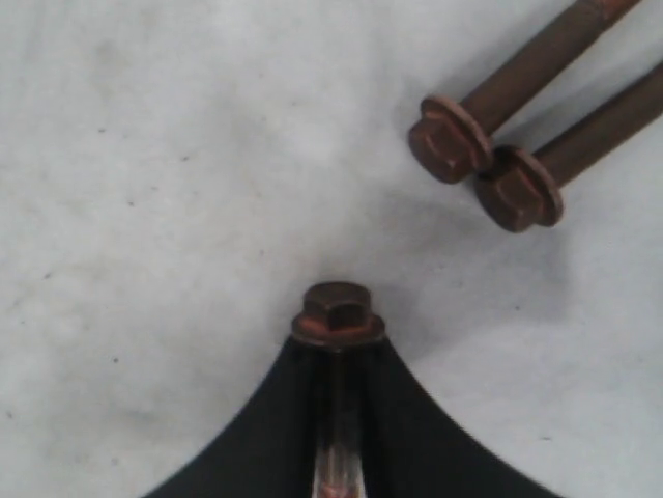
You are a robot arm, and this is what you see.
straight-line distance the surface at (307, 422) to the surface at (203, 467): 2.1 cm.
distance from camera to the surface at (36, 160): 11.1 cm.
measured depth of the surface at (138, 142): 11.3 cm.
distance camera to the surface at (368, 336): 10.9 cm.
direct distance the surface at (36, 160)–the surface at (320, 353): 7.3 cm.
